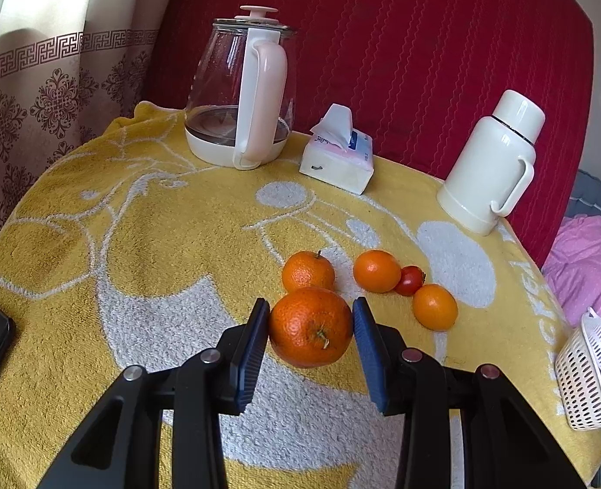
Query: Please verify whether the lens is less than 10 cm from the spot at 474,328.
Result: no
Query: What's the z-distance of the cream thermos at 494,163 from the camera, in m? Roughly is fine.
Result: Somewhere near 0.31 m.
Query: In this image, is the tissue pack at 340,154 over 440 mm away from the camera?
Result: no
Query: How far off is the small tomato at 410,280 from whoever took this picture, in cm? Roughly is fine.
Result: Looks like 23 cm.
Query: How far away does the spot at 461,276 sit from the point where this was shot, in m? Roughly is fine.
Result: Roughly 0.28 m from the viewpoint.
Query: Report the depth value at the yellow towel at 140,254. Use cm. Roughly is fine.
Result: 19 cm from the camera.
